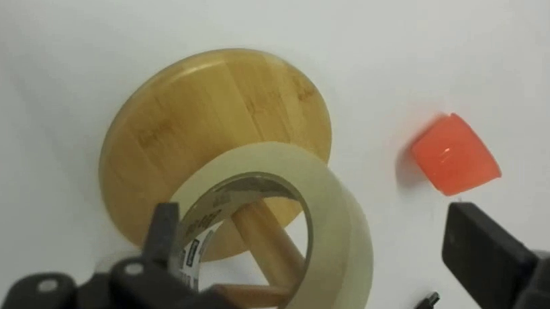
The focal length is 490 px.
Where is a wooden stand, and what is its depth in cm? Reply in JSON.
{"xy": [229, 99], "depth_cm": 30.3}
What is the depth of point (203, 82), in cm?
29.1
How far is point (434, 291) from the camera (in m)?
0.519
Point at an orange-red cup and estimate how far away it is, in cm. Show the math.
Position in the image: (450, 153)
Edges: (430, 126), (475, 187)
Span in the image = √((475 - 430)² + (187 - 126)²) = 76 px
Actual span ≈ 5.5 cm
Depth = focal length · actual span / span in the image = 490 · 5.5 / 76 = 35.5 cm
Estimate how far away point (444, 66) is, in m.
0.360
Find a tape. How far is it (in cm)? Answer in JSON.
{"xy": [262, 170], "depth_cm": 23.3}
